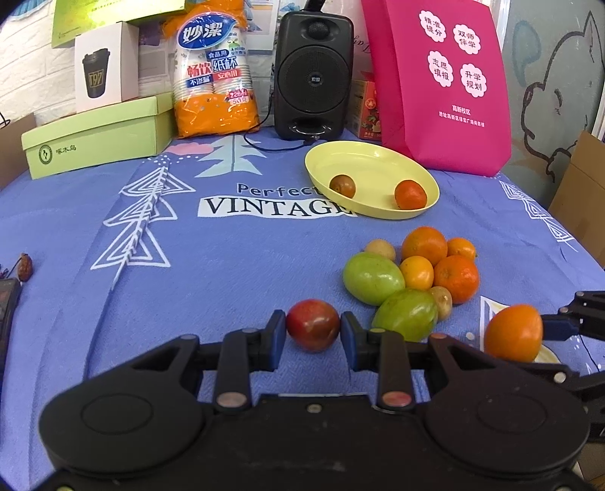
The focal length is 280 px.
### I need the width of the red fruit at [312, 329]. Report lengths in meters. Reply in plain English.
For the red fruit at [312, 329], the width is 0.028 meters.

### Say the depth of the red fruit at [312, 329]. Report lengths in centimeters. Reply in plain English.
The estimated depth of the red fruit at [312, 329] from the camera is 14.4 centimeters.

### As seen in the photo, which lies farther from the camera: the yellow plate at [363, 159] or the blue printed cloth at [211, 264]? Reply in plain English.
As for the yellow plate at [363, 159] and the blue printed cloth at [211, 264], the farther away is the yellow plate.

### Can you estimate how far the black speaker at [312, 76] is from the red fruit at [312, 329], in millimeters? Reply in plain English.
A straight line from the red fruit at [312, 329] to the black speaker at [312, 76] would be 408 millimeters long.

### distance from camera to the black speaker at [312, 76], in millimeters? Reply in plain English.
The black speaker at [312, 76] lies at roughly 394 millimeters from the camera.

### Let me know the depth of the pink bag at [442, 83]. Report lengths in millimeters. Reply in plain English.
The pink bag at [442, 83] is at a depth of 400 millimeters.

